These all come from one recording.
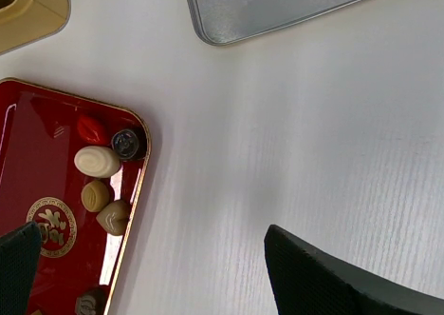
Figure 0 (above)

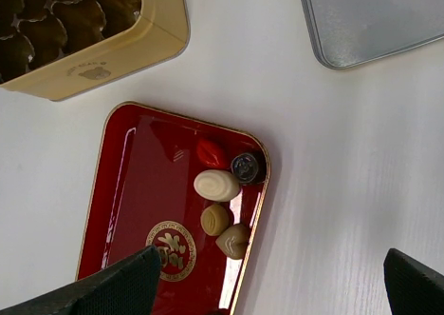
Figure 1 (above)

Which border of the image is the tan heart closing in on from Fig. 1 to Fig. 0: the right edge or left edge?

Left edge.

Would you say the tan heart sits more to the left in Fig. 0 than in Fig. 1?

Yes.

